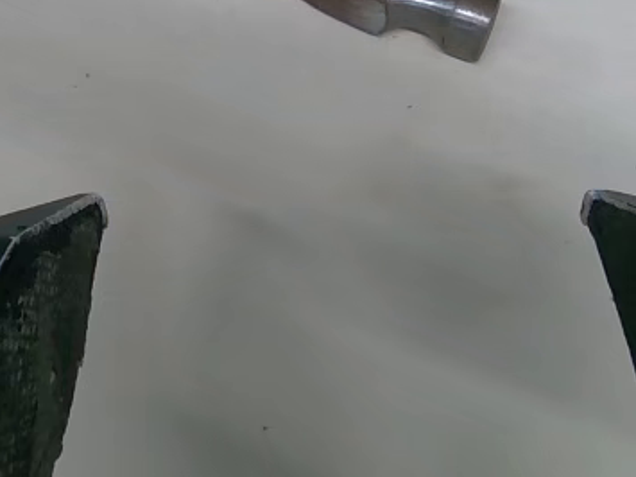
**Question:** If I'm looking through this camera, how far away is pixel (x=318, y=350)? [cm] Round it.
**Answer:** 13 cm

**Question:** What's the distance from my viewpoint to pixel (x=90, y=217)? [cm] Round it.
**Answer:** 10 cm

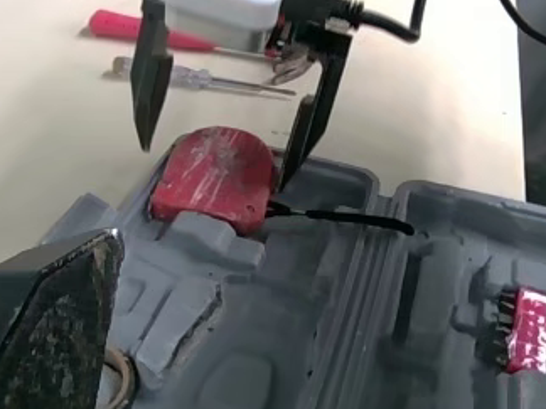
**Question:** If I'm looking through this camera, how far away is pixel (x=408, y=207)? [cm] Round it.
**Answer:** 35 cm

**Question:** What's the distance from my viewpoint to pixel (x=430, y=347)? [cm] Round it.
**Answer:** 28 cm

